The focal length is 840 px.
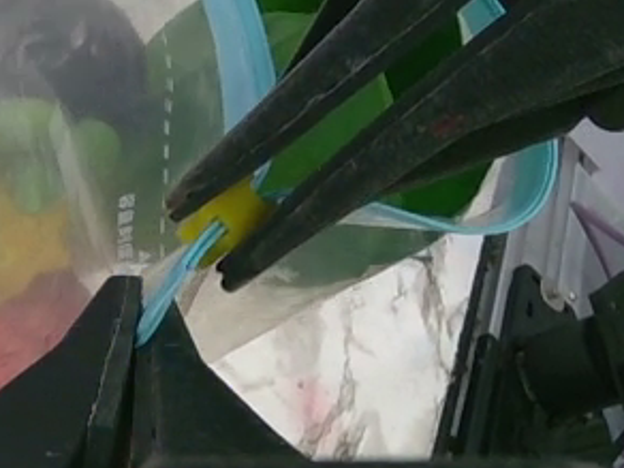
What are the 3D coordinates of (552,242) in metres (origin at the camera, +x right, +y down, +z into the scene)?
(0.204, 0.007, 0.766)

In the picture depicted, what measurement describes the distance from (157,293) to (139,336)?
0.51 inches

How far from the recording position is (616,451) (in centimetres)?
61.6

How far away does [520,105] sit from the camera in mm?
112

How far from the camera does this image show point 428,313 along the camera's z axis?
605 millimetres

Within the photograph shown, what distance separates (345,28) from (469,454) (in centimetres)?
48.6

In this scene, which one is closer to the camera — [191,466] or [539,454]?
[191,466]

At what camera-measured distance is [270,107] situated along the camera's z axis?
0.385ft

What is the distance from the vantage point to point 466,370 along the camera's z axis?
60.6 cm

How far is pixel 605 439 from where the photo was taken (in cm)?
66.2

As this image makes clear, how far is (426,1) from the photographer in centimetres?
11.0

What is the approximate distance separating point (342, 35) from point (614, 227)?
802mm

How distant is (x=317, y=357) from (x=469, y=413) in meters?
0.129

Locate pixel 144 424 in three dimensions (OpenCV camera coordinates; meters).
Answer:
(-0.017, 0.020, 0.085)

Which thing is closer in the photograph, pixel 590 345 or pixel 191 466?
pixel 191 466

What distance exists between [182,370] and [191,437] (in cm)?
2.1

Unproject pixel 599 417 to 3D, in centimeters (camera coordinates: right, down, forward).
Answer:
(20.7, 13.4, 65.9)

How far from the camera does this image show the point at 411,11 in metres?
0.111

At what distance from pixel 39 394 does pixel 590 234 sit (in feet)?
2.590

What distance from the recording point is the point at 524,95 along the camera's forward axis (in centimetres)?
11.1
